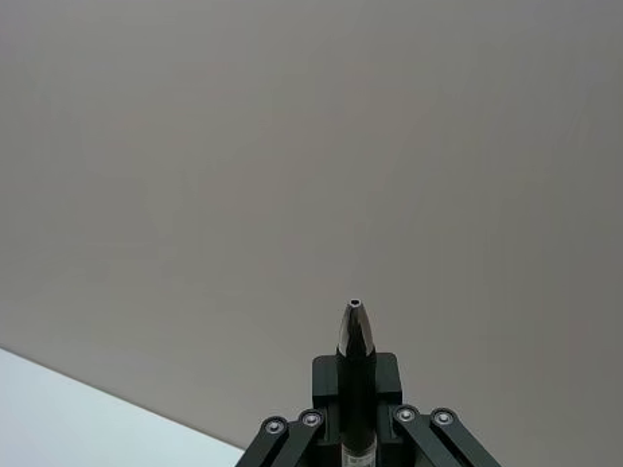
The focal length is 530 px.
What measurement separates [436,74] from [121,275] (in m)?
0.345

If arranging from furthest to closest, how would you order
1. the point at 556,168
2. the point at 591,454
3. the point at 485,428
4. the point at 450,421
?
the point at 485,428
the point at 591,454
the point at 556,168
the point at 450,421

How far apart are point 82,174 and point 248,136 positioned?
7.62 inches

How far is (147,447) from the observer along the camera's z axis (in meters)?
0.474

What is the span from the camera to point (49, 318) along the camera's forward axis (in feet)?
1.885

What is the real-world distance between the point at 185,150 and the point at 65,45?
0.498 ft

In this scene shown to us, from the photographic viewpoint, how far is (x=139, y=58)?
424 mm

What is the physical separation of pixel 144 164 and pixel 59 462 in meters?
0.257

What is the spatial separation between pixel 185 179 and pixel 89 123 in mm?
114

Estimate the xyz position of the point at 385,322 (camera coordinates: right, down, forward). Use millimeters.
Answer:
(51, 61, 364)

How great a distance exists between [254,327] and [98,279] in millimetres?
185

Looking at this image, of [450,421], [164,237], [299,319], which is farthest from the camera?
[164,237]

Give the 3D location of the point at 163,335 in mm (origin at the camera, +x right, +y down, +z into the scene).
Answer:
(-134, 93, 494)

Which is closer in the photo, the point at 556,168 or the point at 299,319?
the point at 556,168

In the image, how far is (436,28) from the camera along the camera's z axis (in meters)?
0.297

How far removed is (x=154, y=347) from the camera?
19.84 inches

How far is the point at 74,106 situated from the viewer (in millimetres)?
475

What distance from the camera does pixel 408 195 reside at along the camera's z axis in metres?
0.333

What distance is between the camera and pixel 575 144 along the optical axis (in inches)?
10.72

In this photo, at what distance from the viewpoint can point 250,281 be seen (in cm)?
42.3

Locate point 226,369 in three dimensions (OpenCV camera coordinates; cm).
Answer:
(-7.2, 11.5, 46.1)

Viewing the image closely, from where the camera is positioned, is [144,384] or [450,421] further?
[144,384]

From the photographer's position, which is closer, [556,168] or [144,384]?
[556,168]
